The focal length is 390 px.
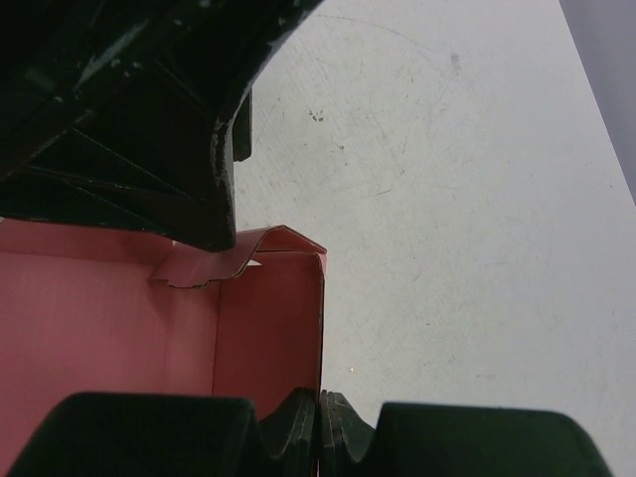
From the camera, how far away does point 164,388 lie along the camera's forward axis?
17.7cm

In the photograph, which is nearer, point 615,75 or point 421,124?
point 421,124

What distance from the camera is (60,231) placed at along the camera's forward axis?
6.31 inches

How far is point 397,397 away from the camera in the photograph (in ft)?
0.890

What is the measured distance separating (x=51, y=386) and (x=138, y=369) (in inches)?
1.28

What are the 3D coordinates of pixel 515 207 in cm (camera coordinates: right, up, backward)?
(18.7, 2.8, -36.4)

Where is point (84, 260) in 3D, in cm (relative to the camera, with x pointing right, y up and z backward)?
(-9.9, -1.0, -16.5)

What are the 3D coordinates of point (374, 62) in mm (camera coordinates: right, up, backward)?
(42, 125, -279)

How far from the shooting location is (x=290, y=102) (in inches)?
9.41

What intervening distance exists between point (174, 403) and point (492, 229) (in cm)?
35.1

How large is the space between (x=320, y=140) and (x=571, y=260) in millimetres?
332

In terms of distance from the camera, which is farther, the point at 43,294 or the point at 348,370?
the point at 348,370

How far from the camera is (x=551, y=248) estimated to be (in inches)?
15.57

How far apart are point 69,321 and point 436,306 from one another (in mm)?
239

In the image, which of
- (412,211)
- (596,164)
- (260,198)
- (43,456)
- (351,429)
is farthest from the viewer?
(596,164)

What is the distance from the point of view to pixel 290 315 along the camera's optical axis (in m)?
0.151

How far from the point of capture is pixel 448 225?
12.28 inches

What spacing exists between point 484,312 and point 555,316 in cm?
11.9

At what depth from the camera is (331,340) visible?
24.5 cm

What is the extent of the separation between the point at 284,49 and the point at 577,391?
0.440 meters

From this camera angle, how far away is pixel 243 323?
17.1 centimetres

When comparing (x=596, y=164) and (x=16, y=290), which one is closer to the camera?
(x=16, y=290)

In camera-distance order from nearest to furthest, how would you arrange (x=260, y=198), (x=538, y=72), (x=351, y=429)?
(x=351, y=429) → (x=260, y=198) → (x=538, y=72)
